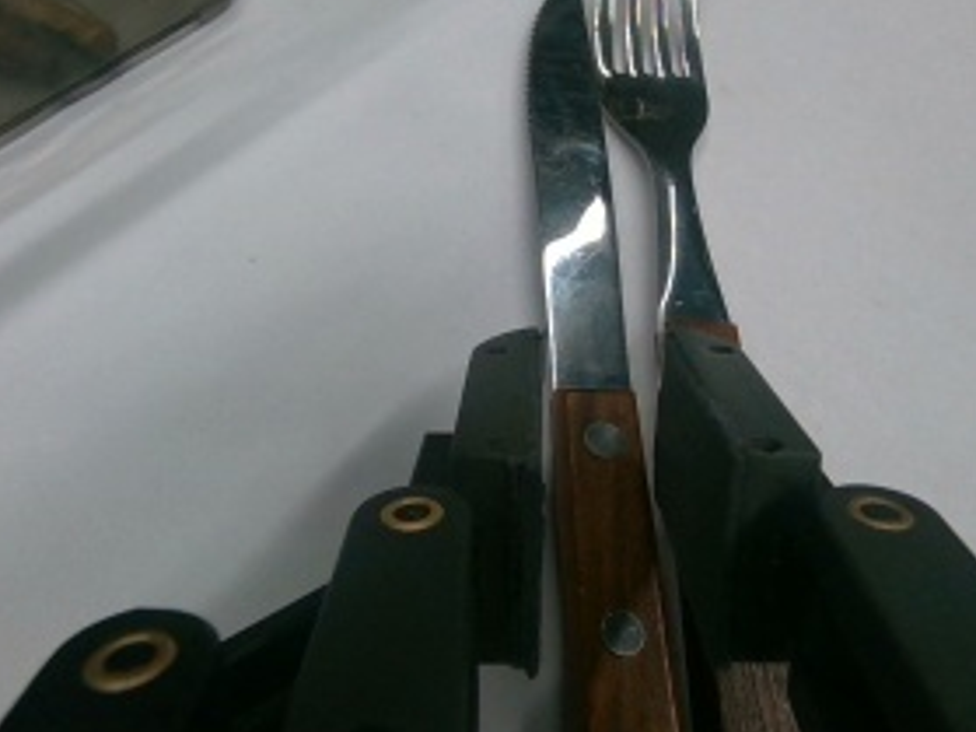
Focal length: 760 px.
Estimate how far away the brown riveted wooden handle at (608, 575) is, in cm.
8.5
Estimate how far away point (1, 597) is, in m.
0.105
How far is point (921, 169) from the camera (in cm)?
16.1
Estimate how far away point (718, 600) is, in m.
0.075
